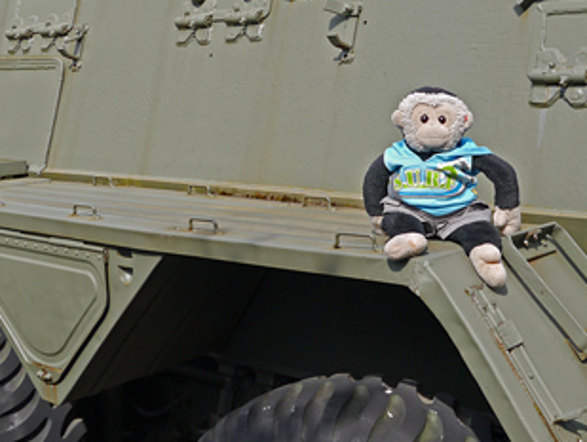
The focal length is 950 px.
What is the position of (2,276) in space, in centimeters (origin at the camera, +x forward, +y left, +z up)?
(358, 108, -20)

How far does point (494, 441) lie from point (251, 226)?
0.97 m

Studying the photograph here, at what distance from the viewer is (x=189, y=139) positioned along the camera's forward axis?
13.1 feet

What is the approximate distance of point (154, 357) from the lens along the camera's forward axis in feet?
11.5

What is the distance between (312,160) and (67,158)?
4.79 ft

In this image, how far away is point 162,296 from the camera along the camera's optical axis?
126 inches

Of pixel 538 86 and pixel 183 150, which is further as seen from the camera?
pixel 183 150

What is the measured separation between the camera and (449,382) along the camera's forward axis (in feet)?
10.1

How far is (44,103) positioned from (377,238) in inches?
98.0

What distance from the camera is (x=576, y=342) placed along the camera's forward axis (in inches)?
98.9

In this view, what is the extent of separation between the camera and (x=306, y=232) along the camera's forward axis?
2879 millimetres

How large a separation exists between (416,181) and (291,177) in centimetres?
95

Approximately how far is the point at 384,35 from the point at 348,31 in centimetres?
15

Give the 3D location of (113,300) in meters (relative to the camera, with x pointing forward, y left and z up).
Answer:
(3.19, 0.60, -0.26)

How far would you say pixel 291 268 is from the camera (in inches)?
103

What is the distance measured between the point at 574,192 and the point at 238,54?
1.60 meters

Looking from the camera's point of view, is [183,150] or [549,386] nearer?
[549,386]

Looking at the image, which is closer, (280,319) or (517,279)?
(517,279)

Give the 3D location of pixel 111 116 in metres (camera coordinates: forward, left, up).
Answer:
(4.32, 0.83, 0.48)

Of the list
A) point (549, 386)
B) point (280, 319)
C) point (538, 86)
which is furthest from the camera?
point (280, 319)

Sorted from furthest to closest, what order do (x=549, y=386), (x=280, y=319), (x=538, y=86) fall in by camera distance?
(x=280, y=319), (x=538, y=86), (x=549, y=386)

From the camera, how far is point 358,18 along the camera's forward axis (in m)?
3.54

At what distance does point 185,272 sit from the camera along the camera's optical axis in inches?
124
